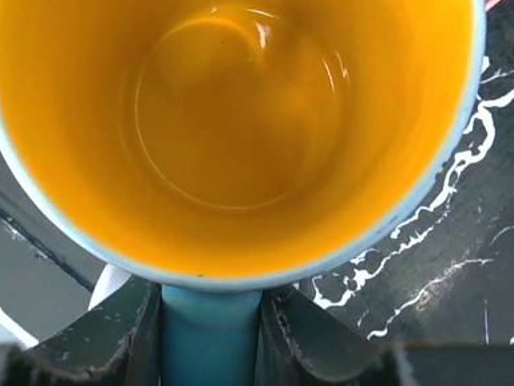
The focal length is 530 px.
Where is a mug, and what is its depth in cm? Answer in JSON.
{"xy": [229, 51], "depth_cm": 14.6}
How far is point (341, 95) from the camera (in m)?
0.138
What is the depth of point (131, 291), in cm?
10.6
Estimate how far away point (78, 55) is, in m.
0.112
